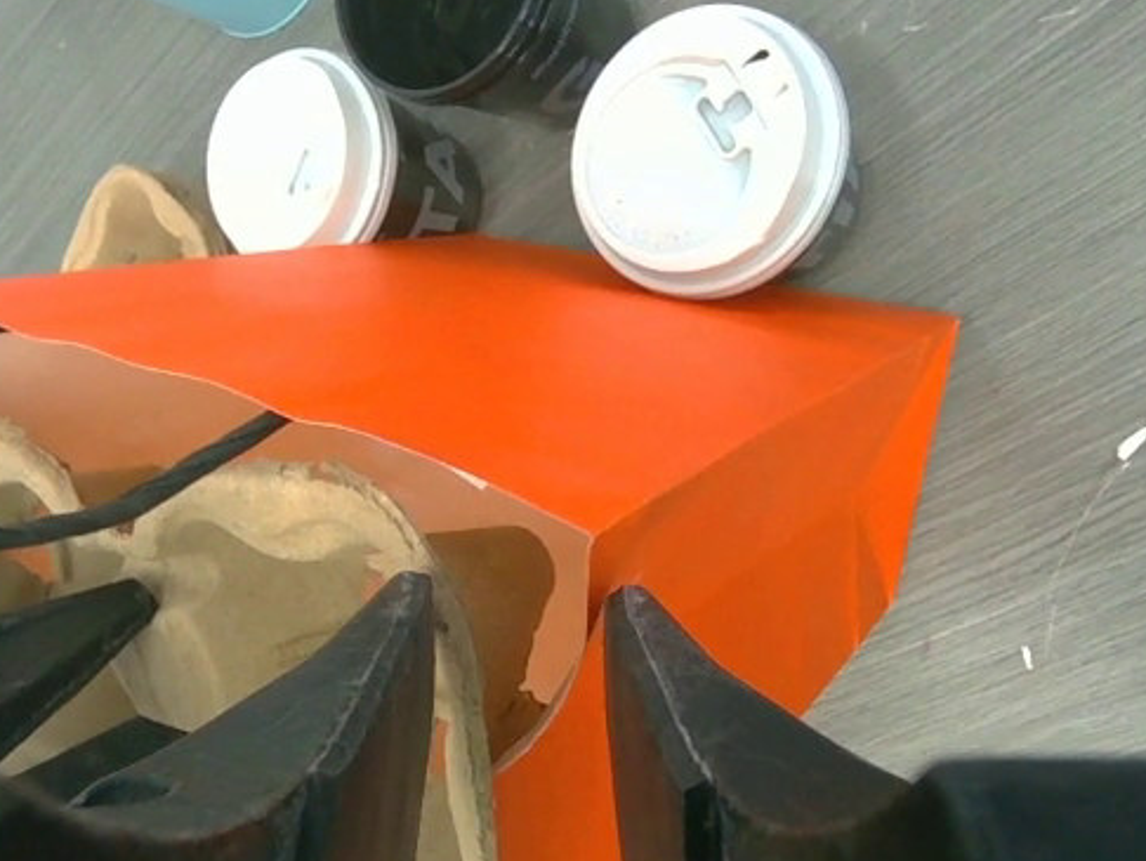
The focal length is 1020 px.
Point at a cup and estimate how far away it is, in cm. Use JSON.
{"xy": [713, 147], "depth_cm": 30.9}
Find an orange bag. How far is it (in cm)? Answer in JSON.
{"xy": [692, 435], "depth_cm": 20.1}
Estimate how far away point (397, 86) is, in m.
0.365
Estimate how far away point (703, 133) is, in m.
0.310
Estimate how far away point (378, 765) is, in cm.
9.3
